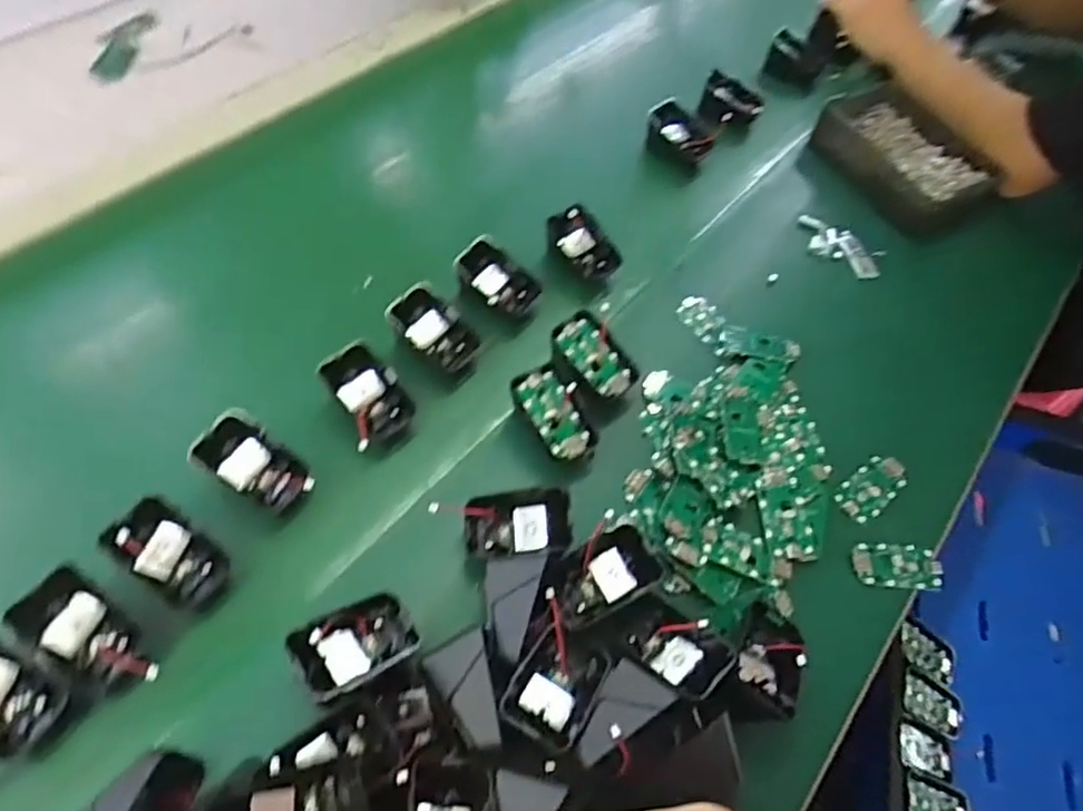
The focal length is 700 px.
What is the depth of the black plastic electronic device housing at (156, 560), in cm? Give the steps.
Edge pixels: (124, 516), (219, 597)
Real size ≈ 7.7 cm
Size in the image = √((219 - 124)² + (597 - 516)²) = 125 px
Distance from the camera = focal length · real size / size in the image = 700 · 7.7 / 125 = 43.1 cm
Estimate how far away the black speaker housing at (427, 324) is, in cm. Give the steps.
Edge pixels: (399, 295), (472, 368)
Real size ≈ 7.9 cm
Size in the image = √((472 - 399)² + (368 - 295)²) = 103 px
Distance from the camera = focal length · real size / size in the image = 700 · 7.9 / 103 = 53.7 cm
